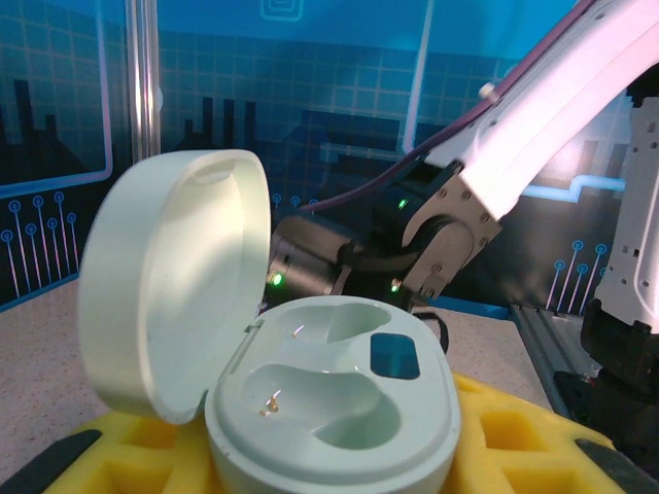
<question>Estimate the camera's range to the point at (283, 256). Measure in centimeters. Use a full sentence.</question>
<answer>The distance from the camera to the point at (283, 256) is 25.6 cm.</answer>
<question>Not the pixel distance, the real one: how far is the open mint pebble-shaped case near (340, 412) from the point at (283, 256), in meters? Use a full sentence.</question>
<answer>The estimated distance from the point at (283, 256) to the open mint pebble-shaped case near (340, 412) is 0.196 m.</answer>
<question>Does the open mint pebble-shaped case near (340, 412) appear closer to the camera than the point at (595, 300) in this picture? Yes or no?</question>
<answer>Yes</answer>
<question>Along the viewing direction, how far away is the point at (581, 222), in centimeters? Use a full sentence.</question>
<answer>The point at (581, 222) sits 65.7 cm from the camera.</answer>
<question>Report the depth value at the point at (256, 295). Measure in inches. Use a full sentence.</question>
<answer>Relative to the camera, the point at (256, 295) sits at a depth of 3.6 in.</answer>
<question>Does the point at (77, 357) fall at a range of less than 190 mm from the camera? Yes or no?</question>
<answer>No</answer>
